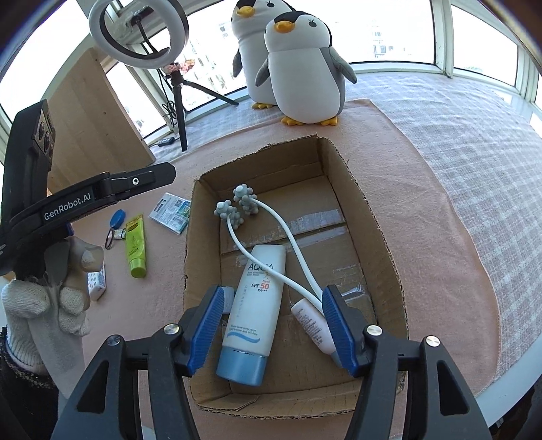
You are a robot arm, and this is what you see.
Tell me which of the point at (322, 218) and the point at (350, 103) is more distant from the lens. Answer: the point at (350, 103)
Next: the point at (308, 123) or the point at (165, 91), which is closer to the camera? Answer: the point at (308, 123)
ok so the point at (259, 261) and the point at (139, 343), which one is further away from the camera in this shot Answer: the point at (259, 261)
the depth at the point at (347, 135)? Answer: roughly 0.296 m
